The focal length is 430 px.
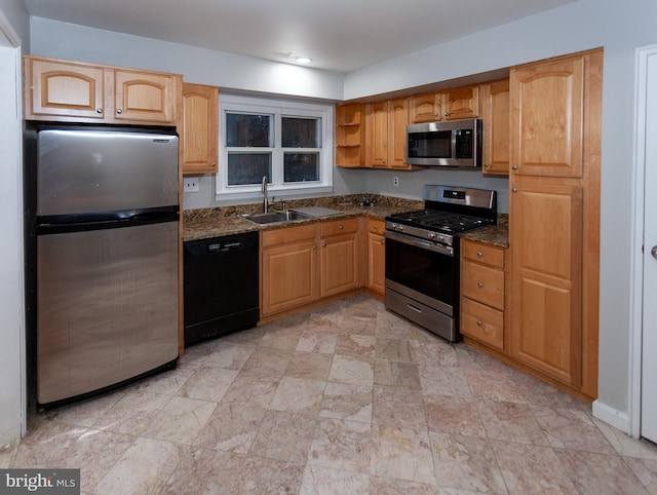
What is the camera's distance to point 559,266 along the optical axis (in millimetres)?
2539

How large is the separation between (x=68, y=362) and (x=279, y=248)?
1.79 meters

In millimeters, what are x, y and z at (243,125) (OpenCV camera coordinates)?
(-820, -1178, 4148)

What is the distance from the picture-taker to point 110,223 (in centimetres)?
246

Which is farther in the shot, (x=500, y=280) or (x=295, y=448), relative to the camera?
(x=500, y=280)

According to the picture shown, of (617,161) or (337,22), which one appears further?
(337,22)

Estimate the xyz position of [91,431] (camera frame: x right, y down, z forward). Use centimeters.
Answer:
(-125, 97, 226)

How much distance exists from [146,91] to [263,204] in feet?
5.85

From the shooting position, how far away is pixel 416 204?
4.45 meters

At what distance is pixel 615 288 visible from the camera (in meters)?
2.26

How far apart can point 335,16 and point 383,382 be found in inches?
93.2

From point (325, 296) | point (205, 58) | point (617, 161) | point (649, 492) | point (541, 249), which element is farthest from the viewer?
point (325, 296)

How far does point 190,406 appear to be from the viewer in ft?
8.24

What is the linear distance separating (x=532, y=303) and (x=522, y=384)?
0.52m

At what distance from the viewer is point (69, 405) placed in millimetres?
2518

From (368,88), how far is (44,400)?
3.50 metres

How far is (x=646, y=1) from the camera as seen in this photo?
204 centimetres

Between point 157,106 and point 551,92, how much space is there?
7.83ft

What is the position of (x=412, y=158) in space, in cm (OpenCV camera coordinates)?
(77, -82, 396)

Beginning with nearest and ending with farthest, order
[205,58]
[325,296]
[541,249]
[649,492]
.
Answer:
[649,492] < [541,249] < [205,58] < [325,296]

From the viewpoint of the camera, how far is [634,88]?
2078 millimetres

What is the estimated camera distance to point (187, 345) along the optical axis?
129 inches

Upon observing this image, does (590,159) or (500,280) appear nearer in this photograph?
(590,159)
